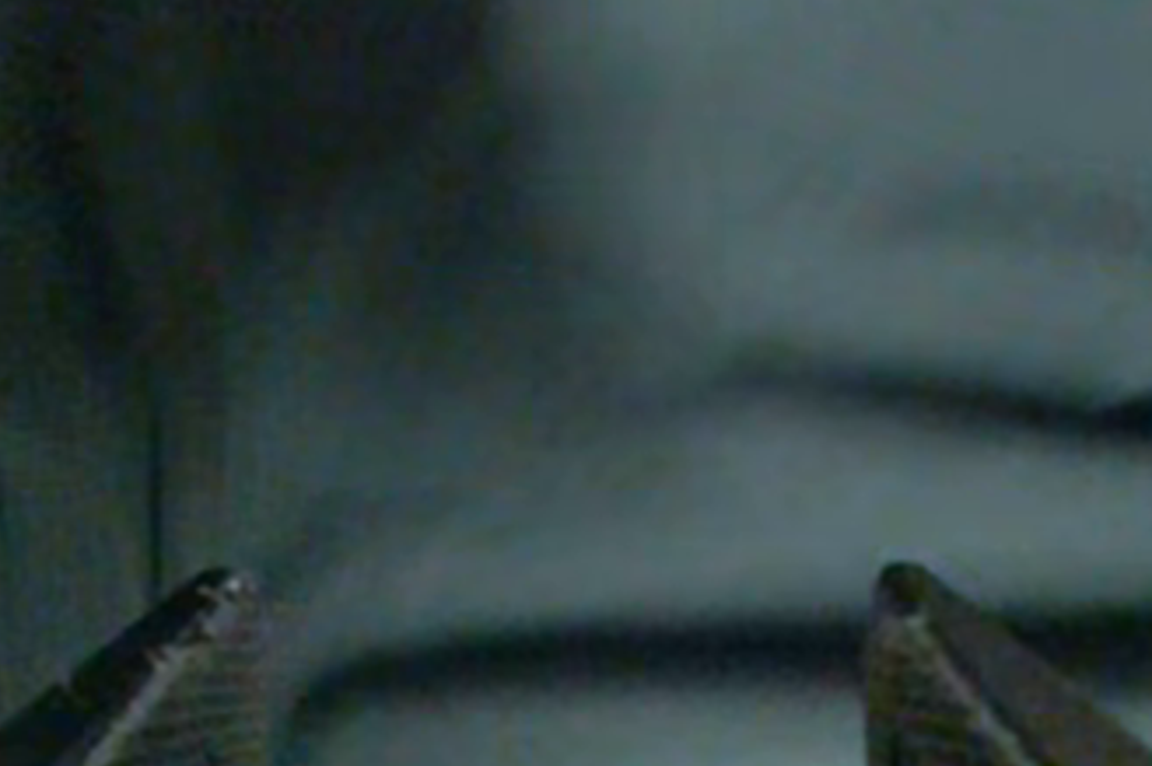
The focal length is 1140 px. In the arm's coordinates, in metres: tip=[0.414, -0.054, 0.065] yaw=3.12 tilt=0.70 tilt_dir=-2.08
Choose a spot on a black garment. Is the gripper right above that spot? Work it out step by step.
Black garment: at (691, 211)
Spot straight below the gripper: (342, 524)
Offset right in the picture ~ 0.058 m
Offset up in the picture ~ 0.050 m
Picture right, in the arm's axes = (cos(yaw), sin(yaw)) = (cos(3.12), sin(3.12)) = (-1.000, 0.022)
Picture up, in the arm's axes = (-sin(yaw), cos(yaw)) = (-0.022, -1.000)
Move = offset right * picture right + offset up * picture up = 0.058 * (-1.000, 0.022) + 0.050 * (-0.022, -1.000) = (-0.059, -0.049) m
New position = tip + move = (0.414, -0.054) + (-0.059, -0.049) = (0.355, -0.103) m
Distance to move = sqrt((-0.059)**2 + (-0.049)**2) = 0.077 m
Lined up (within 0.02 m)? 0.077 >= 0.02, so no
